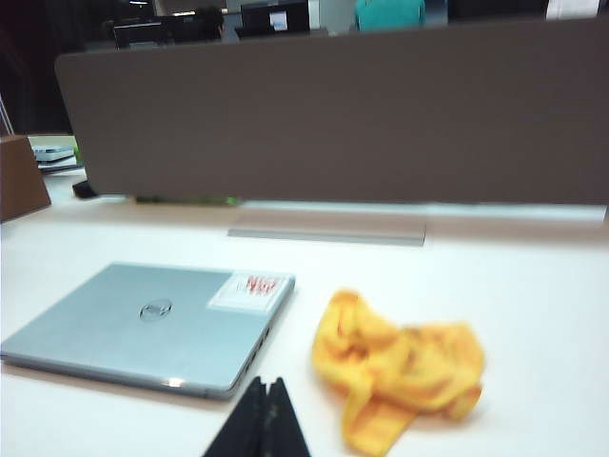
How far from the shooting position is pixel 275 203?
969 millimetres

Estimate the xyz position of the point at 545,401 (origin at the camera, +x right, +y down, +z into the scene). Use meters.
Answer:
(0.227, 0.168, 0.419)

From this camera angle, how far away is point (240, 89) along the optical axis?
0.83m

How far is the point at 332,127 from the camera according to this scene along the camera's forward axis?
0.81 m

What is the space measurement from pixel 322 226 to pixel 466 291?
0.32 metres

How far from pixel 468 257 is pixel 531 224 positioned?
174mm

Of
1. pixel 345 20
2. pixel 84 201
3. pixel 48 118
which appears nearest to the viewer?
pixel 84 201

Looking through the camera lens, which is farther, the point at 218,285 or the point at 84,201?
the point at 84,201

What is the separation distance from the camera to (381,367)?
44.1 cm

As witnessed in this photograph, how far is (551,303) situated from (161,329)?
19.60 inches

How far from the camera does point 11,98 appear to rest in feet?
3.95

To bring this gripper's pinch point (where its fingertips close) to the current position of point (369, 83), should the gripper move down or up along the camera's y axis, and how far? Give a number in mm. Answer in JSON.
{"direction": "up", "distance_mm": 289}

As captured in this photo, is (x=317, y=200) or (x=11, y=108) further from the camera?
(x=11, y=108)

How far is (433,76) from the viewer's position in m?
0.73

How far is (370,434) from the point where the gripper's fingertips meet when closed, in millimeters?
342

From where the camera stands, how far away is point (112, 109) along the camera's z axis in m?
0.93

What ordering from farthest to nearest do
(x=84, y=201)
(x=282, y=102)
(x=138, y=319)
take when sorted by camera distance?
(x=84, y=201), (x=282, y=102), (x=138, y=319)

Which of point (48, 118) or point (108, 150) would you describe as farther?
point (48, 118)

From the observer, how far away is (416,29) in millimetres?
708

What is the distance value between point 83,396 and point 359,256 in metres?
0.43

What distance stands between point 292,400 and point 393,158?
0.50 metres

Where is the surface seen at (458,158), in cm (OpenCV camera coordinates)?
(26.5, -12.3, 77.7)

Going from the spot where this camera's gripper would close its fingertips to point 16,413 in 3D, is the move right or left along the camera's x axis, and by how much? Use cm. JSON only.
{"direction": "left", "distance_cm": 30.5}

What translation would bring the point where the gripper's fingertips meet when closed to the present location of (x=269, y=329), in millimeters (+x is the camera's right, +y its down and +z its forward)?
(-42, 93, 452)

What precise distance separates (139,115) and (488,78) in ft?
2.25

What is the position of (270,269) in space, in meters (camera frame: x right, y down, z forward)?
(-0.064, 0.069, 0.700)

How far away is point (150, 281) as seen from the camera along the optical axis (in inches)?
25.78
